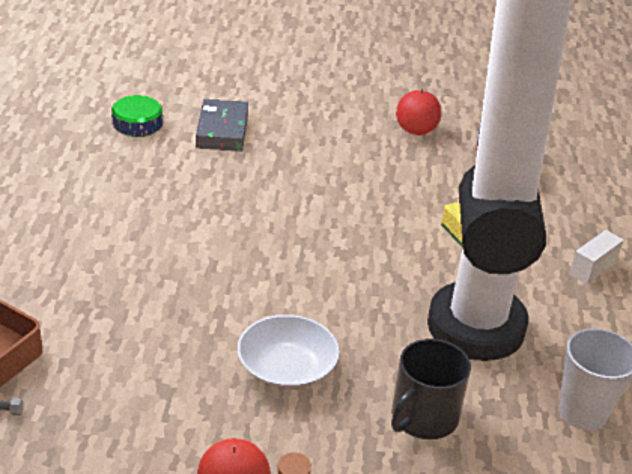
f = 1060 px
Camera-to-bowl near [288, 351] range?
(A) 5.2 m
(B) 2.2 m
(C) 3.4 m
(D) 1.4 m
D
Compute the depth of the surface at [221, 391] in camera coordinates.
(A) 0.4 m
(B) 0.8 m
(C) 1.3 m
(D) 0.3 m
C
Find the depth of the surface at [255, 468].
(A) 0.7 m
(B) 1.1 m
B
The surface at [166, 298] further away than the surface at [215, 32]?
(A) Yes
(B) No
B
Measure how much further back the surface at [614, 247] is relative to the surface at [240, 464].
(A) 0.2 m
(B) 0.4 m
B
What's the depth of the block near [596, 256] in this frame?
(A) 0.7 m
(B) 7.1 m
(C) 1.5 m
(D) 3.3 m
C
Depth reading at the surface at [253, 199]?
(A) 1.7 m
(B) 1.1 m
A
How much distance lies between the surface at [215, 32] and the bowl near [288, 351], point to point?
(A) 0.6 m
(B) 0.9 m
B
